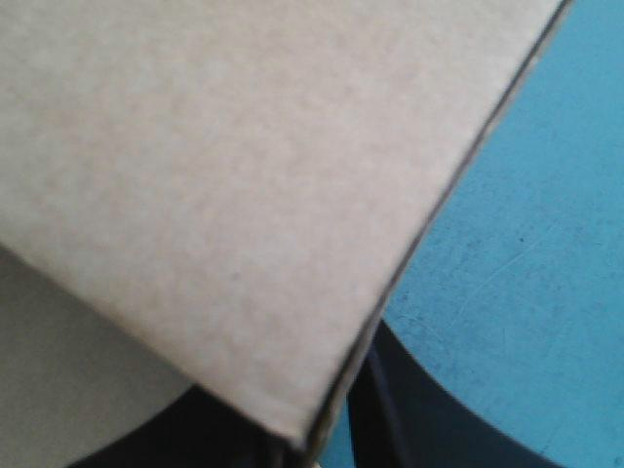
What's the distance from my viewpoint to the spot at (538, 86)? around 11.9 in
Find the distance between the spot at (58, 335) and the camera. around 9.2 in
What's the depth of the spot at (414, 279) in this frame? around 10.2 in
